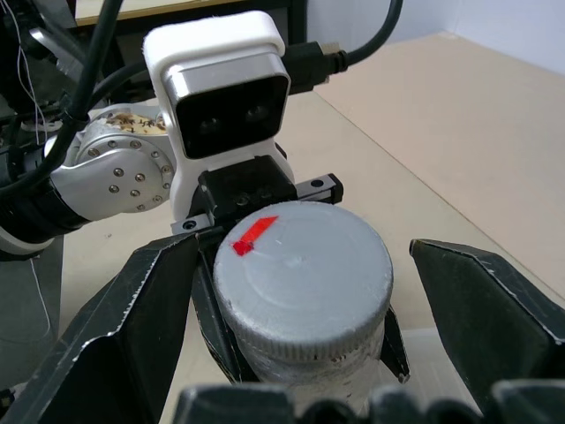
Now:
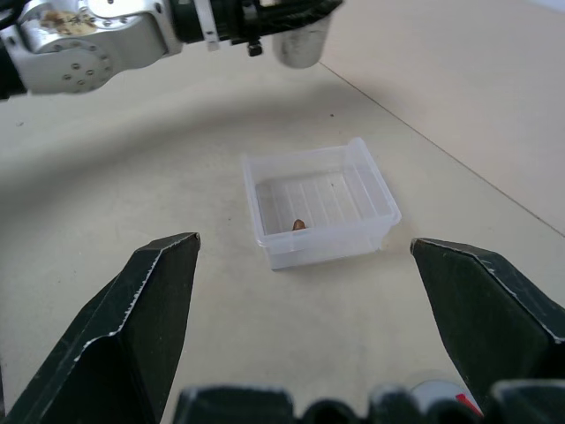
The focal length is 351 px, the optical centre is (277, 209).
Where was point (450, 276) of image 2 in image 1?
on the gripper
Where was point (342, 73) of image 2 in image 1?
[452, 200]
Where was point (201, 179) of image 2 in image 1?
hidden
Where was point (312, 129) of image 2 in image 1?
hidden
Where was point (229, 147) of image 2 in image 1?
hidden
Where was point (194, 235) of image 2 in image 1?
on the gripper
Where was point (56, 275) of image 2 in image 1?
out of view
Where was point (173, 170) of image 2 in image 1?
hidden
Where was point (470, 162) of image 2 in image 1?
out of view
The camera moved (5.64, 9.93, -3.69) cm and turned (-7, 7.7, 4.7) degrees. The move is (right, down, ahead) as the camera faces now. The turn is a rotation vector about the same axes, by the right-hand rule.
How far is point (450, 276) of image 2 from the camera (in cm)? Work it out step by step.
Match in image 1: it moves with the camera, so can't triangulate
Estimated depth: about 8.4 cm
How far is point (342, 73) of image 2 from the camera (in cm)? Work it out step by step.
Match in image 1: (452, 200)
Lens distortion: small
Without the rotation = (452, 200) rotated by (7, -7.7, -4.7) degrees = (395, 147)
Parallax in y = 147 - 73 = 74 px
Pixels from centre = 147 - 209 = -62 px
Depth = (focal length * move down - pixels from centre * move ahead) / parallax = (351 * 9.93 - (-62) * (-3.69)) / 74 = (3485.43 - 228.78) / 74 = 3256.65 / 74 = 44.0 cm
